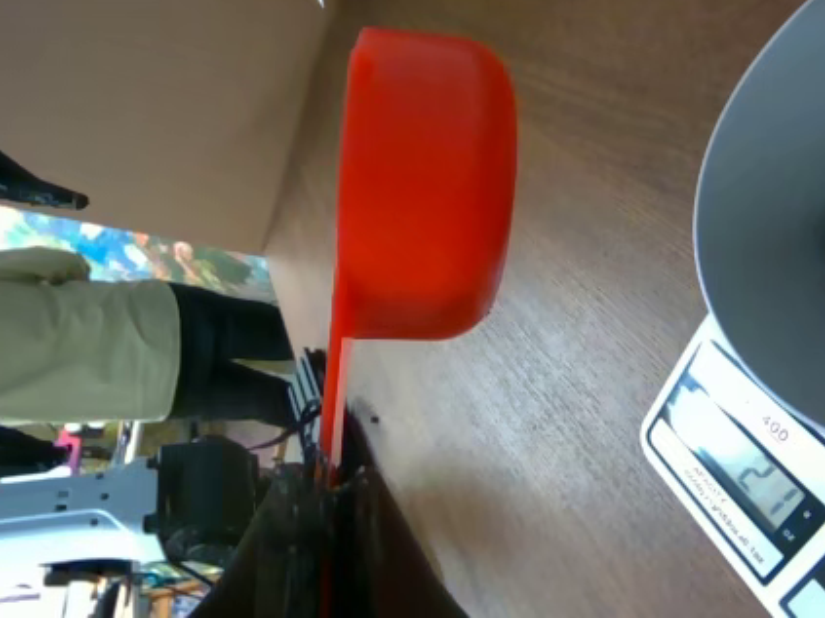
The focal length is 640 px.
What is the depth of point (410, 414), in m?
0.490
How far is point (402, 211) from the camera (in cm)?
10.2
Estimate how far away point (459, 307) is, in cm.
10.5
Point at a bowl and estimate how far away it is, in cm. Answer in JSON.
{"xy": [779, 209], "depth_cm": 18.1}
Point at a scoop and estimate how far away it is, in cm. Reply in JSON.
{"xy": [428, 190], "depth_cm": 10.2}
